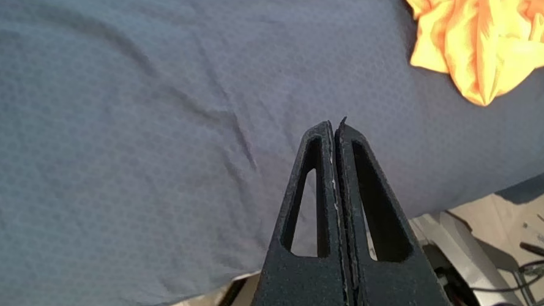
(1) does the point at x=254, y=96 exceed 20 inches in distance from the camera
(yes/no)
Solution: No.
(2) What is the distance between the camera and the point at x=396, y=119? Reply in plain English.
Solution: Close to 13.8 inches.
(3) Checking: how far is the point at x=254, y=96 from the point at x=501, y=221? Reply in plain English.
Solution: Approximately 37.1 inches.
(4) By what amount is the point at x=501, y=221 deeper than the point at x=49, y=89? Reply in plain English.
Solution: I'd say 27.9 inches.
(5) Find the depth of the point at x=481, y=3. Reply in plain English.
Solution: The depth is 13.5 inches.
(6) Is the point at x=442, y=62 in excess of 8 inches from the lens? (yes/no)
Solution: Yes.
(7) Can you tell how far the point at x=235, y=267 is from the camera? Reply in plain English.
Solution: About 14.2 inches from the camera.
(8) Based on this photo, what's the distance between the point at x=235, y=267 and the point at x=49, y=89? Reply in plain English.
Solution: Somewhere around 8.2 inches.
